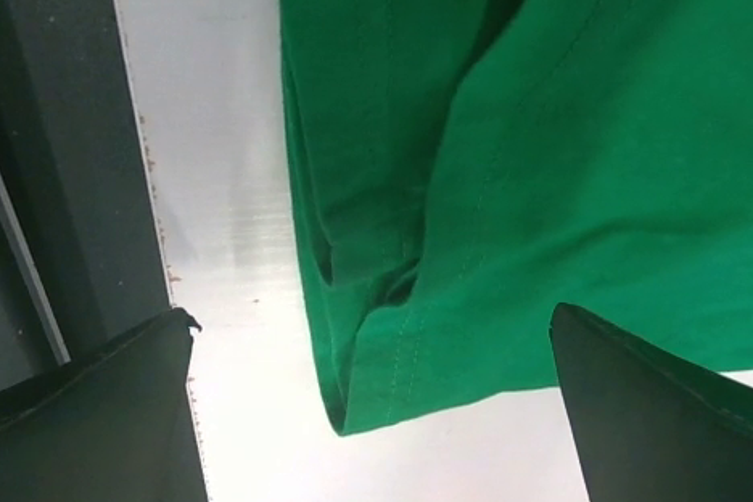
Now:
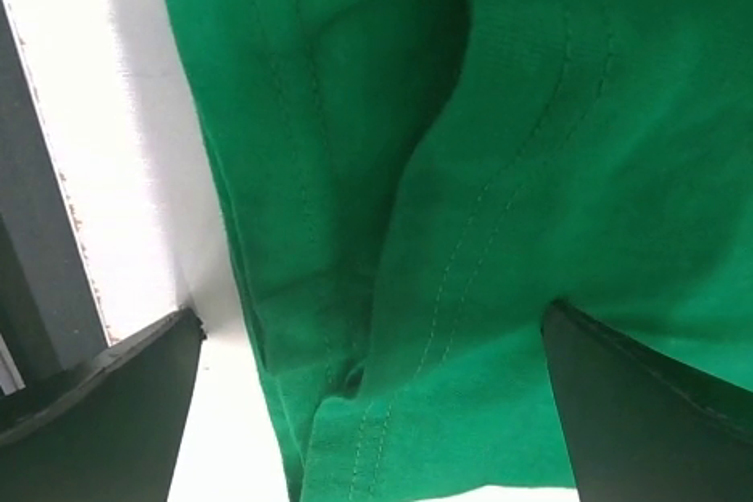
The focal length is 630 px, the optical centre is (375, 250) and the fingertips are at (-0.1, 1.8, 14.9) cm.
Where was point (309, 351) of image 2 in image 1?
[369, 262]
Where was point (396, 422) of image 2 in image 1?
[429, 334]
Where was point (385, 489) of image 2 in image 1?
[419, 399]
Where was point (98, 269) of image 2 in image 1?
[166, 208]
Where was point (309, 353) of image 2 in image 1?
[369, 263]
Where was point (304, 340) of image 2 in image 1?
[366, 251]
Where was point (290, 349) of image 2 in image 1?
[353, 261]
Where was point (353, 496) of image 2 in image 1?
[392, 407]
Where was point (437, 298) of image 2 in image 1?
[478, 207]
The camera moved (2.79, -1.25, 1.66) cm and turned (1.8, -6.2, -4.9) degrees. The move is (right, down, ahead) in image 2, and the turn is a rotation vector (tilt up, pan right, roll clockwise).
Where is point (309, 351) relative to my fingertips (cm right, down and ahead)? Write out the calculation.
Match in image 1: (369, 262)
Lens distortion: small
Corrected for the turn = (369, 262) rotated by (-1.8, 6.2, 4.9) degrees = (435, 284)
Shift in x = 435 - 309 = 126 px
Pixels from centre = 435 - 375 = 60 px
Depth = (focal length × move right - pixels from centre × move ahead) / shift = (630 × 2.79 - 60 × 1.66) / 126 = (1757.7 - 99.6) / 126 = 1658.1 / 126 = 13.2 cm
Right of the camera = (x - centre x) × depth / focal length = (309 - 375) × 13.2 / 630 = -1.4 cm
Down from the camera = (y - centre y) × depth / focal length = (351 - 250) × 13.2 / 630 = 2.1 cm
From the fingertips = (right, down, depth) - fingertips = (-1.4, 2.1, 13.2) - (-0.1, 1.8, 14.9) = (-1.3, 0.3, -1.7) cm
Would closing now pinch that exact spot? maybe
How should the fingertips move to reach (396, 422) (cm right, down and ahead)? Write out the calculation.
Match in image 1: (429, 334)
Lens distortion: small
Corrected for the turn = (429, 334) rotated by (-1.8, 6.2, 4.9) degrees = (491, 363)
Shift in x = 491 - 396 = 95 px
Pixels from centre = 491 - 375 = 116 px
Depth = (focal length × move right - pixels from centre × move ahead) / shift = (630 × 2.79 - 116 × 1.66) / 95 = (1757.7 - 192.56) / 95 = 1565.14 / 95 = 16.5 cm
Right of the camera = (x - centre x) × depth / focal length = (396 - 375) × 16.5 / 630 = 0.6 cm
Down from the camera = (y - centre y) × depth / focal length = (422 - 250) × 16.5 / 630 = 4.5 cm
From the fingertips = (right, down, depth) - fingertips = (0.6, 4.5, 16.5) - (-0.1, 1.8, 14.9) = (0.7, 2.7, 1.6) cm
Would closing now pinch that exact spot? no
